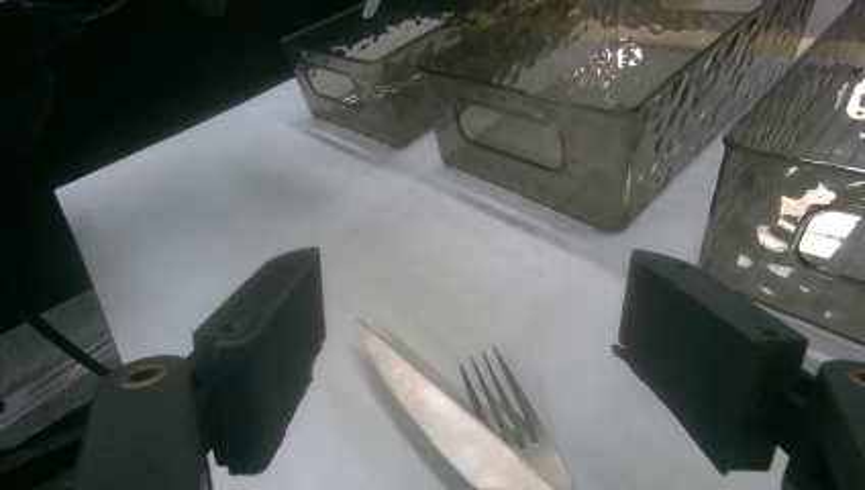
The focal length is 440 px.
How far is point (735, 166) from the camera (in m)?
0.169
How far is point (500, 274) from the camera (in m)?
0.248
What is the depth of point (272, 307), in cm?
7.3
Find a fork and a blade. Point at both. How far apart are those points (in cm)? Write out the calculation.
Fork: at (517, 425), depth ~ 18.2 cm
Blade: at (484, 460), depth ~ 16.5 cm
Offset across the image ~ 1.7 cm
Depth offset = 18.2 - 16.5 = 1.7 cm
Straight-line distance = sqrt(offset across the image**2 + depth offset**2) = sqrt(1.7**2 + 1.7**2) = 2.4 cm
